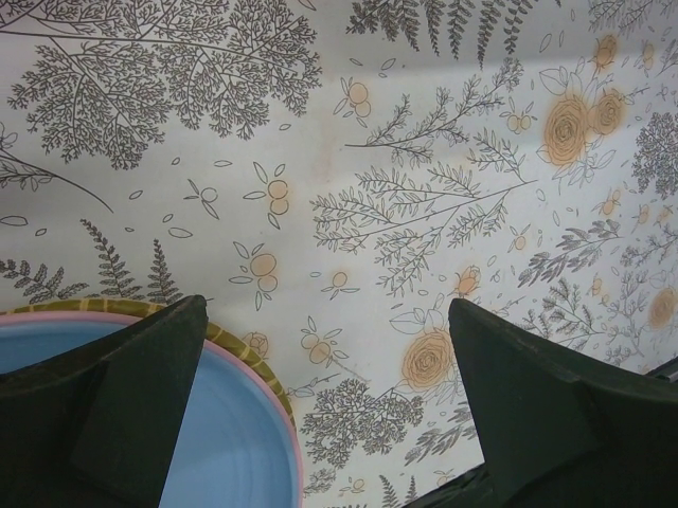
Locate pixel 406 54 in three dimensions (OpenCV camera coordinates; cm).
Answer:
(3.8, -10.1, 20.6)

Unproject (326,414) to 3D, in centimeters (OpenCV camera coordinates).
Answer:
(-0.2, 9.0, 23.8)

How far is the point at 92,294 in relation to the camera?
17.2 cm

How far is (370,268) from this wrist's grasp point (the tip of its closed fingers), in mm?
82

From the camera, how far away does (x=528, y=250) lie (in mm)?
277

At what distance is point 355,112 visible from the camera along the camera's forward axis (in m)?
0.202

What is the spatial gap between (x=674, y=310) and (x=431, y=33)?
0.357 meters

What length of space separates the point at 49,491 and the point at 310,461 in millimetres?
193

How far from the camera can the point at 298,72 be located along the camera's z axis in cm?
18.6

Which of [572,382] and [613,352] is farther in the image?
[613,352]

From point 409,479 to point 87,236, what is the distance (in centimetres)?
25.0

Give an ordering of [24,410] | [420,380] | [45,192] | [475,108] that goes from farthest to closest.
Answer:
[420,380]
[475,108]
[45,192]
[24,410]

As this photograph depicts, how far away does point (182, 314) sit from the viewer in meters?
0.127

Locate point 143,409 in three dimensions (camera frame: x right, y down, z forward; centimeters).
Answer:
(-4.6, 3.7, 10.1)

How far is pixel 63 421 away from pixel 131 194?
0.118 m

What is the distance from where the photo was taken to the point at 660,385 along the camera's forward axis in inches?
2.86

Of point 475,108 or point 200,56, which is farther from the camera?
point 475,108

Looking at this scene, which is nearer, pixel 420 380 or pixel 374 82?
pixel 374 82

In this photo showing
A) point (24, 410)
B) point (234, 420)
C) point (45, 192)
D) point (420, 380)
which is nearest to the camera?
point (24, 410)

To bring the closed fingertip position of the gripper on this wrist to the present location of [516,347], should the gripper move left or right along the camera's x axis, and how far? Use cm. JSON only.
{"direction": "right", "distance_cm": 4.5}

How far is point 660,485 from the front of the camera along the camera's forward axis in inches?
2.31

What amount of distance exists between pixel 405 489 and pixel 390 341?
117mm

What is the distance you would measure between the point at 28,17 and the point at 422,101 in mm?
169

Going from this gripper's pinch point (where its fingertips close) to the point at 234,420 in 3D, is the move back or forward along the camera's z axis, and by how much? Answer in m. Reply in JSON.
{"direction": "forward", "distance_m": 0.034}

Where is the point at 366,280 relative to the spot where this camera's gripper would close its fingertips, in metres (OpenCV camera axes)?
(0.021, -0.005, 0.078)

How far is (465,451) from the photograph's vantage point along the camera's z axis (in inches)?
11.84

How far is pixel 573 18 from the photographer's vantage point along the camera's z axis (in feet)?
0.807
